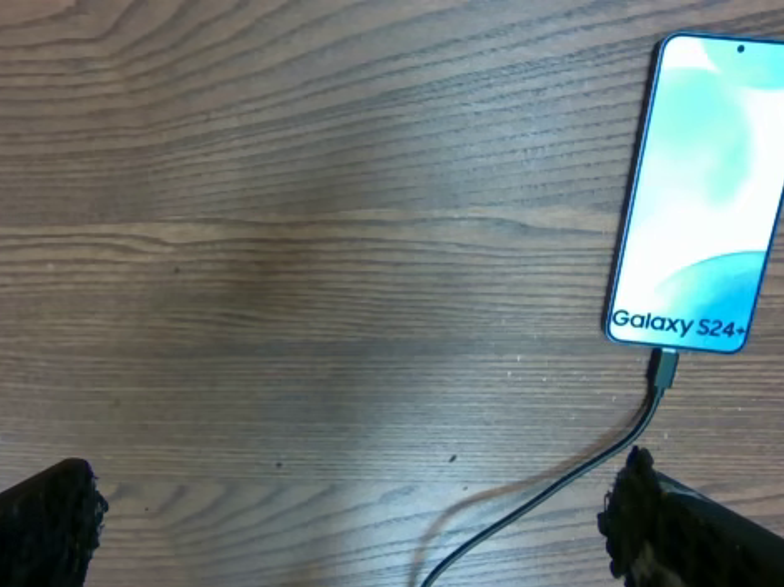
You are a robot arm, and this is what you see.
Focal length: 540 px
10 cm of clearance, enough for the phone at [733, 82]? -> yep
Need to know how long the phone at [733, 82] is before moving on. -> 157 mm
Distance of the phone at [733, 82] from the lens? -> 263 mm
